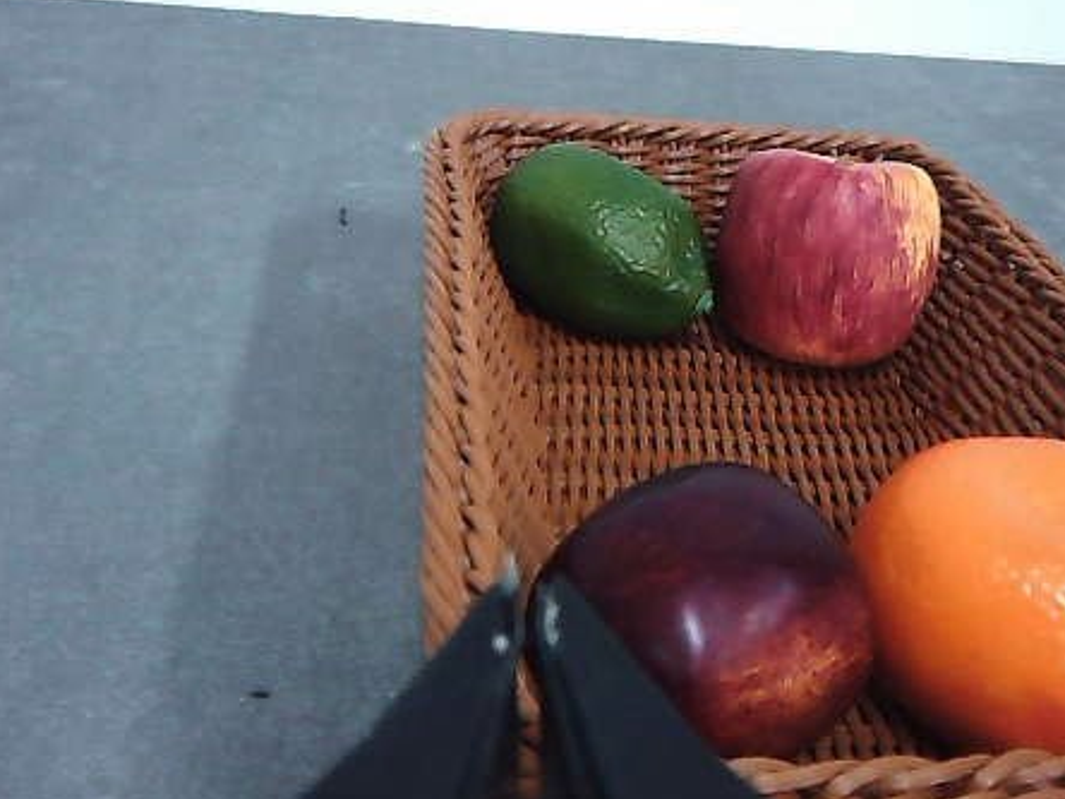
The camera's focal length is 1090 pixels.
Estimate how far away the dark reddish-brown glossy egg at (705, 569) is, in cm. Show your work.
Actual size ≈ 5.8 cm
Opposite edges: (629, 491), (843, 711)
Apparent size = √((843 − 629)² + (711 − 491)²) = 307 px
Depth = focal length × actual size ÷ apparent size = 1090 × 5.8 ÷ 307 = 20.6 cm
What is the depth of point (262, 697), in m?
0.255
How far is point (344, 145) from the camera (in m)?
0.530
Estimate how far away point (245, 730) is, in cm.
24.7
